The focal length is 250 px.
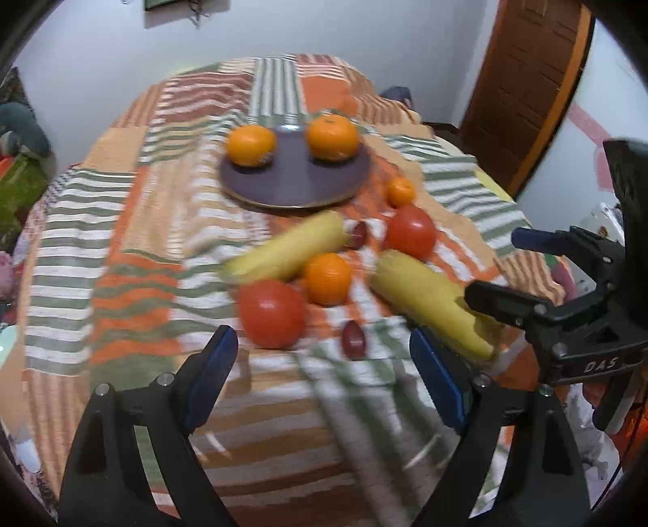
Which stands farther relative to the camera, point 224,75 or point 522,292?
point 224,75

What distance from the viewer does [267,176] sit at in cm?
28.2

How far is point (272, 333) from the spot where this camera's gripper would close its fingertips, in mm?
33

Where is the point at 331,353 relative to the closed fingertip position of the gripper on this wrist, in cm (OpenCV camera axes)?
(0.4, 2.6, 2.8)

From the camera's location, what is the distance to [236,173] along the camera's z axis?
27.5 cm

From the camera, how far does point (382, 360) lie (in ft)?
0.473

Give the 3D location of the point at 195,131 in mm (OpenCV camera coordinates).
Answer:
(-216, -217, 333)

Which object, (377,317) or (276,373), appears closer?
(276,373)

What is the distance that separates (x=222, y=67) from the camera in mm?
416

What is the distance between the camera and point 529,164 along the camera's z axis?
863 millimetres

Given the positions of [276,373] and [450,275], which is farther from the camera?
[450,275]

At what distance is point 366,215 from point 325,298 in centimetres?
11.1

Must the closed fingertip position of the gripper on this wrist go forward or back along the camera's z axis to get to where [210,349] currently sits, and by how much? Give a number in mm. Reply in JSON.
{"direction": "back", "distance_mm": 43}

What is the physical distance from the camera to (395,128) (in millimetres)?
380

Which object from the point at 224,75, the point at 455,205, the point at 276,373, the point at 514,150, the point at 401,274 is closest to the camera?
the point at 276,373

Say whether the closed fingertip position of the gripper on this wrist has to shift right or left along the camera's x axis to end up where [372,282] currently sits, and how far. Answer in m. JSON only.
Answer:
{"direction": "right", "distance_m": 0.036}

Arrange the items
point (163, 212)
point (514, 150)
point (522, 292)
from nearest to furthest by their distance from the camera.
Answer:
point (522, 292), point (163, 212), point (514, 150)

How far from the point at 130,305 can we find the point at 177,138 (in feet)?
0.990

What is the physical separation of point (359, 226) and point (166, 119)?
40.3cm

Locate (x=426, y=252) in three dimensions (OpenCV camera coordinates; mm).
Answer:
(81, -7, 188)

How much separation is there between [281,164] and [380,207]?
0.139 m

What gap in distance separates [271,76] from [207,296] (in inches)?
20.75

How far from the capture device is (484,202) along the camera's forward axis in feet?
0.921

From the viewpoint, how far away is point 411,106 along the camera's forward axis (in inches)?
49.28

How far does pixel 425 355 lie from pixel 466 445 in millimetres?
49

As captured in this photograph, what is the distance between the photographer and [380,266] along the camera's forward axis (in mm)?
178

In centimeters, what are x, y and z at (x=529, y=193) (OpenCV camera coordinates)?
(108.3, -35.7, 95.1)
